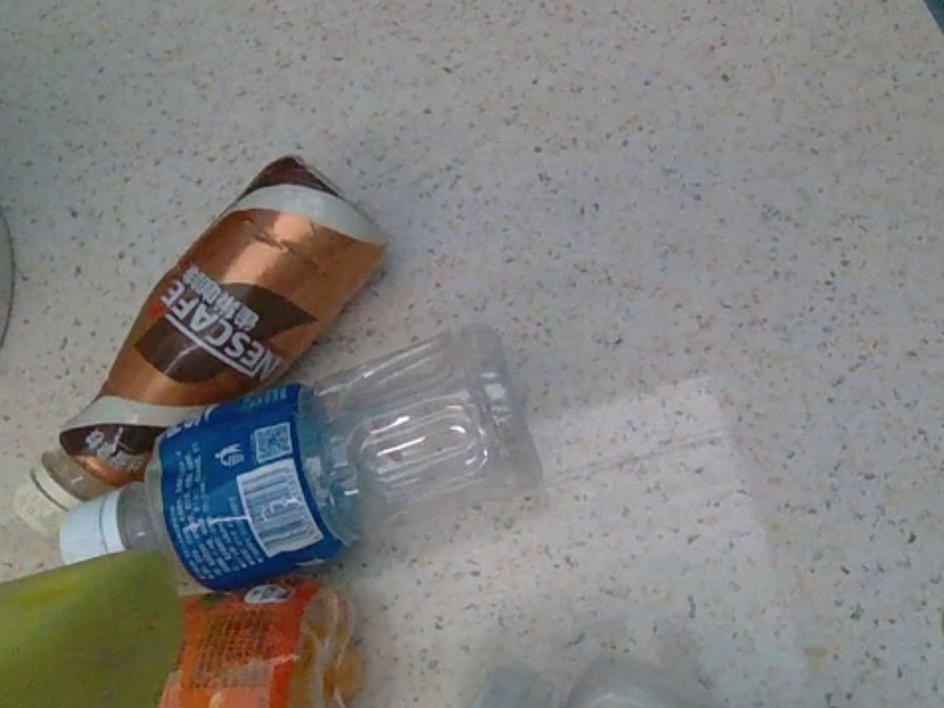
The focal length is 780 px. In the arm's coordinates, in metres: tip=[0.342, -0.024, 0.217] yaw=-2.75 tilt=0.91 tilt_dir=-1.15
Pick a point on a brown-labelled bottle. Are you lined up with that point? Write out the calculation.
Brown-labelled bottle: at (227, 313)
Going straight down, the gripper lands at: (579, 648)
Gap right in the image ≈ -0.123 m
Gap up in the image ≈ 0.108 m
Image right, in the arm's axes = (cos(yaw), sin(yaw)) = (cos(-2.75), sin(-2.75)) = (-0.924, -0.382)
Image up, in the arm's axes = (-sin(yaw), cos(yaw)) = (0.382, -0.924)
Move = gap right × image right + gap up × image up = -0.123 × (-0.924, -0.382) + 0.108 × (0.382, -0.924) = (0.155, -0.053) m
Goal = tip + move = (0.342, -0.024) + (0.155, -0.053) = (0.497, -0.077) m
Distance to move = √(0.155² + (-0.053)²) = 0.164 m
Lined up (within 0.02 m)? 0.164 ≥ 0.02, so no
